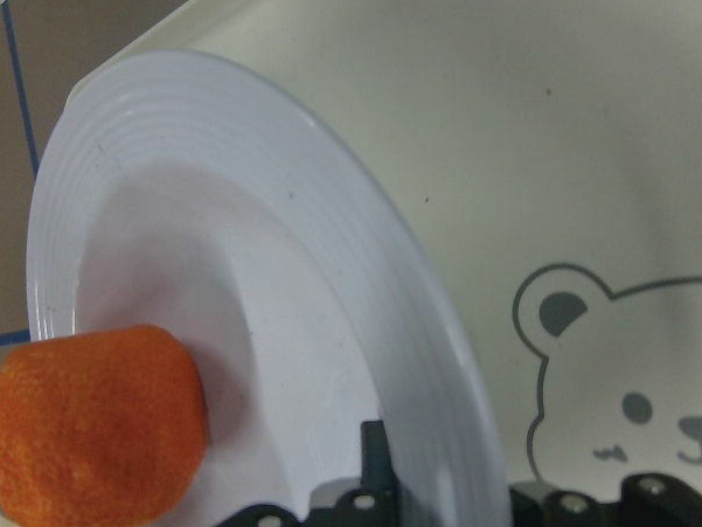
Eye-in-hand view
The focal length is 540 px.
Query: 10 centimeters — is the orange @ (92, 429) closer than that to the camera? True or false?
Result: false
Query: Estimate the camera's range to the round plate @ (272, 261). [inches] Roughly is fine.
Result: 6 inches
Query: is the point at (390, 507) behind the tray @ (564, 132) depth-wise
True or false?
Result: false
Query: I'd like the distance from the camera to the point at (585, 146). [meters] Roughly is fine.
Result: 0.17 meters
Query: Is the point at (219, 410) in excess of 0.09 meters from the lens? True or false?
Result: true
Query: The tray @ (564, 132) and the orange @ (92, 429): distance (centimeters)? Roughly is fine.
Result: 17 centimeters
